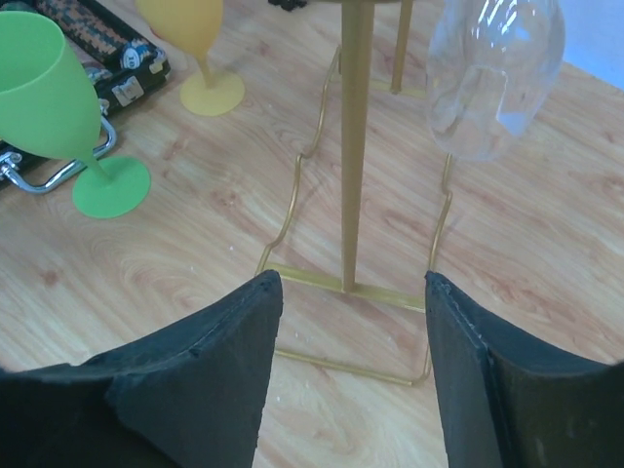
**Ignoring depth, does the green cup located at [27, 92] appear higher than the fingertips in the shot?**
Yes

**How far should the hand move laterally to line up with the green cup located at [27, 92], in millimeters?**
Left 218mm

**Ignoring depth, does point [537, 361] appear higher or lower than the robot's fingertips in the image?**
Lower

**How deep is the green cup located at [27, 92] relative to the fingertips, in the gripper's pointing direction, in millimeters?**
161mm

